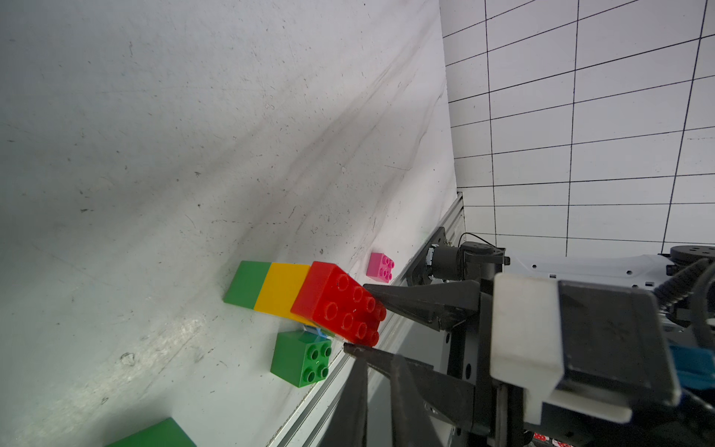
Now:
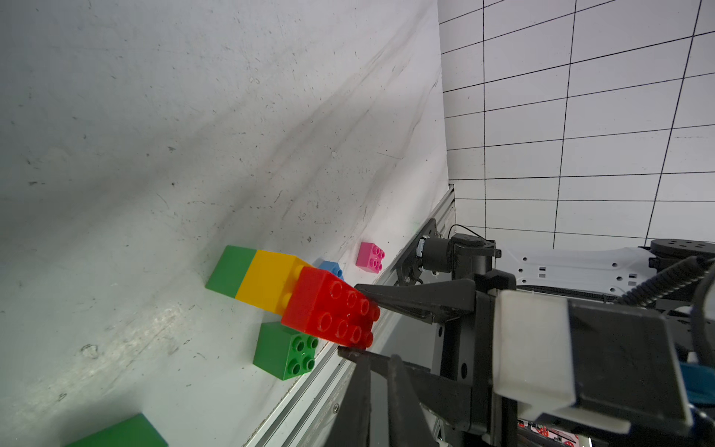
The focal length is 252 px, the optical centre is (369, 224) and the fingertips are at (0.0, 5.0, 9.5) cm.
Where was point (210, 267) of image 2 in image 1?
[229, 281]
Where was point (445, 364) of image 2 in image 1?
[452, 371]
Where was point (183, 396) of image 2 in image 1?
[207, 402]
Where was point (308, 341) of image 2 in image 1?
[322, 349]
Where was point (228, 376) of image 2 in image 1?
[248, 383]
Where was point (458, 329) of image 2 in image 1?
[464, 335]
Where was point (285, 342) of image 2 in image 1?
[300, 351]
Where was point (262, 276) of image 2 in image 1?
[277, 287]
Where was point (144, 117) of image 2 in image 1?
[174, 146]
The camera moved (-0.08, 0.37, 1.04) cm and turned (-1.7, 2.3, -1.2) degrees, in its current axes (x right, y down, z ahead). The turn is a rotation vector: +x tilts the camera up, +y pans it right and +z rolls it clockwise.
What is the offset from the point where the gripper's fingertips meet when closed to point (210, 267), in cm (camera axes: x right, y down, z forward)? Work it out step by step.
In image 1: (229, 281)
Lens distortion: small
Without the rotation = (229, 281) rotated by (1.7, -2.3, 1.2) degrees = (215, 271)
Disparity in x = 215 - 210 = 5 px, too small to triangulate
Depth by eye ~ 17.9 cm
Right of the camera ~ -11.4 cm
Down from the camera ~ 2.8 cm
From the fingertips = (right, down, depth) - fingertips = (-11.4, 2.8, 17.9) - (0.0, 5.0, 9.5) = (-11.4, -2.2, 8.4) cm
Between the fingers? no
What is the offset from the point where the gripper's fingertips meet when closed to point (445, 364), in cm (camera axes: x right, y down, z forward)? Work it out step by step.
In image 1: (452, 371)
Lens distortion: small
Without the rotation = (452, 371) rotated by (1.7, -2.3, 1.2) degrees = (437, 361)
Disparity in x = 437 - 445 = -8 px, too small to triangulate
Depth by eye ~ 18.5 cm
Right of the camera ~ 5.6 cm
Down from the camera ~ 9.6 cm
From the fingertips = (right, down, depth) - fingertips = (5.6, 9.6, 18.5) - (0.0, 5.0, 9.5) = (5.6, 4.6, 9.0) cm
Between the fingers? no
